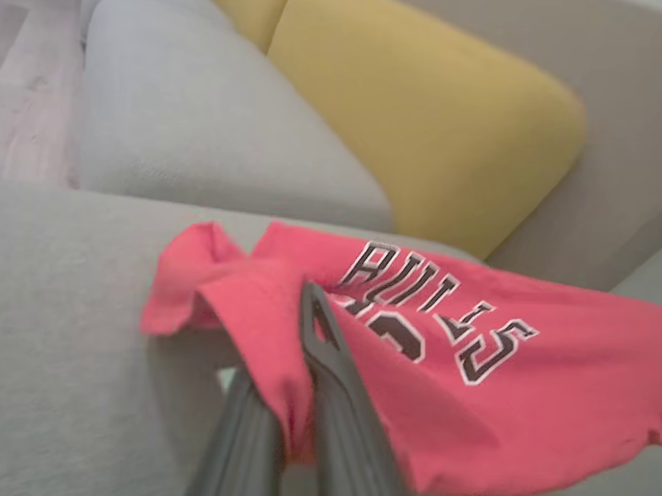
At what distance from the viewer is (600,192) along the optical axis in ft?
2.863

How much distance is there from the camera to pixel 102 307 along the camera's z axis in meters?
0.242

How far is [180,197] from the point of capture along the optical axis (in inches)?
20.30

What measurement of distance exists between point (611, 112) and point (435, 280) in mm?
850

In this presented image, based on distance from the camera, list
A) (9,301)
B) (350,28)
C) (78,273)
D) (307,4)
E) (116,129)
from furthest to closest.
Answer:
(307,4) > (350,28) > (116,129) > (78,273) > (9,301)

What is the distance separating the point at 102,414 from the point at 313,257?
6.83 inches

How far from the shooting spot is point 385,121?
948 millimetres

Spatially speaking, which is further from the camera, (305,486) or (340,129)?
(340,129)

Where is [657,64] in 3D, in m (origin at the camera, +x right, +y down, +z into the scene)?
(0.672, -0.379, 0.812)

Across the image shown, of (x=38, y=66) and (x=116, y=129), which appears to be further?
(x=38, y=66)

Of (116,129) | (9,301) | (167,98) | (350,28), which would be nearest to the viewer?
(9,301)

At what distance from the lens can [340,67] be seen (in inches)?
44.10

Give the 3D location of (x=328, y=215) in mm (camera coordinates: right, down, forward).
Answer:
(-5, -57, 673)

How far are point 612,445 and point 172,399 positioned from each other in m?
0.244

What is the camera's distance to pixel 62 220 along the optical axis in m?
0.290

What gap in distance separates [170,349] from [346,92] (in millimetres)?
998

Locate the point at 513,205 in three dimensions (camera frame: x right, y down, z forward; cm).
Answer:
(42.0, -9.8, 90.4)

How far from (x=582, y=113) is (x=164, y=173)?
2.772 feet

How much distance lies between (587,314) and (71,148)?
3.888 feet

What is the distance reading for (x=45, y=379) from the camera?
190mm

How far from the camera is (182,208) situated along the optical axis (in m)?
0.385

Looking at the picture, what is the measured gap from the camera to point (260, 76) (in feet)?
3.351
